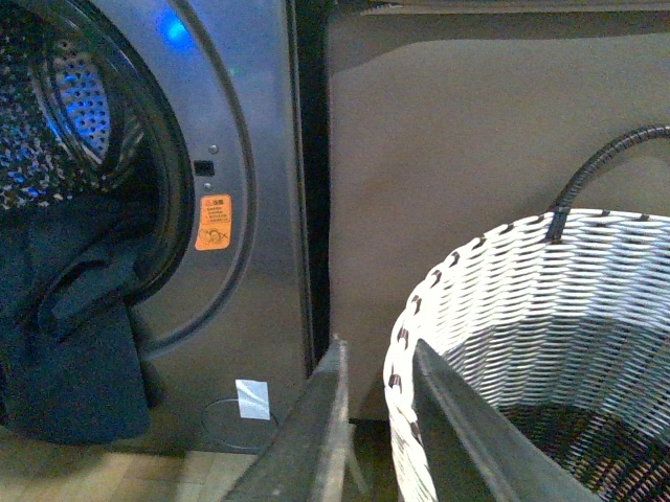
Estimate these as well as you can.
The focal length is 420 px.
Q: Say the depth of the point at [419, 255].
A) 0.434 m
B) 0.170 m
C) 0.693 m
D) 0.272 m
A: A)
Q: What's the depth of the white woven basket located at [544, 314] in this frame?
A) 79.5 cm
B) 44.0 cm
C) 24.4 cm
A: B)
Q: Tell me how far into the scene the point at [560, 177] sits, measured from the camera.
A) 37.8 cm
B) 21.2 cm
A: A)
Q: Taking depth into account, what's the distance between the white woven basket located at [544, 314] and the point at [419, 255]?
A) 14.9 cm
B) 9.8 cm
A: A)
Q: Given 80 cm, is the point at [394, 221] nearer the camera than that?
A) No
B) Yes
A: B)
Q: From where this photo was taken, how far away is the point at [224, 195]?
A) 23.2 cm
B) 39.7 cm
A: B)
